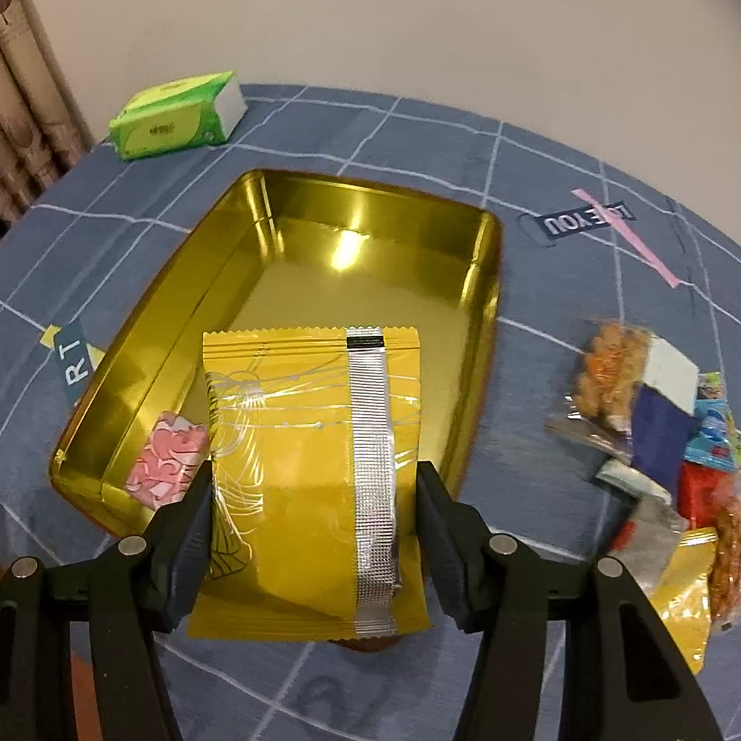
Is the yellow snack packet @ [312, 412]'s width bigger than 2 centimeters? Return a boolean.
true
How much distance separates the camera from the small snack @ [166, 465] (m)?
roughly 0.173 meters
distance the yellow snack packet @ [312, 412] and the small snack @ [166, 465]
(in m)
roughly 0.100 meters
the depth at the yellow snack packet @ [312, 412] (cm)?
roughly 11.2 centimeters
